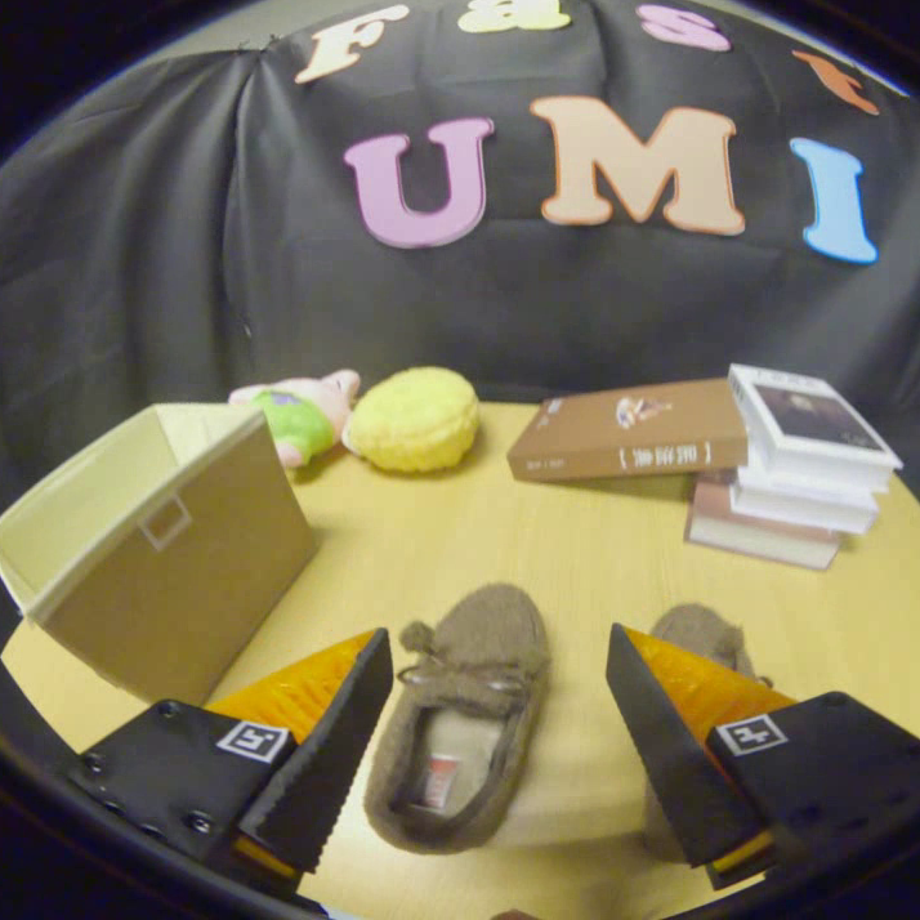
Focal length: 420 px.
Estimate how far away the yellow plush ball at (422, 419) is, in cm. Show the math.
Actual size ≈ 15.6 cm
Edges: (349, 419), (477, 419)
Size in pixels = 477 − 349 = 128 px
Depth = focal length × actual size / size in pixels = 420 × 15.6 / 128 = 51.2 cm
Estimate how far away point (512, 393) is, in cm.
81.7
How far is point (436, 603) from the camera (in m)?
0.347
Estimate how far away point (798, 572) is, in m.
0.342
